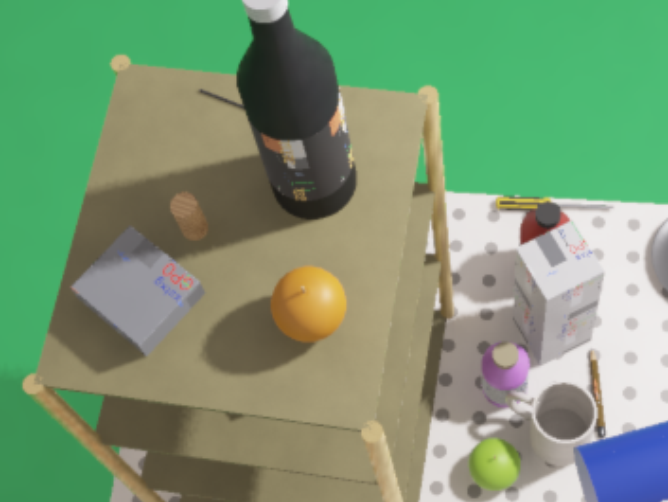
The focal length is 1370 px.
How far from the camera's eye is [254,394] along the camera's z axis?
3.740 feet

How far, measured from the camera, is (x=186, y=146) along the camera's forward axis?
1237mm

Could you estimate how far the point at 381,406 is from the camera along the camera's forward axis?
1320mm

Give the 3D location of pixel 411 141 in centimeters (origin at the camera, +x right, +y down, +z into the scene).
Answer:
(6.9, -9.8, 121.5)

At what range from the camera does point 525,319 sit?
166.6 centimetres

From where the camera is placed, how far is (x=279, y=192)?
45.96 inches

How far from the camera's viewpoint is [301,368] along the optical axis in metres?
1.144

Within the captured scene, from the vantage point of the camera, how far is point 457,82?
2.869m

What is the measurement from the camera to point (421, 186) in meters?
1.405

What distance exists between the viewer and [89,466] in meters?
2.631
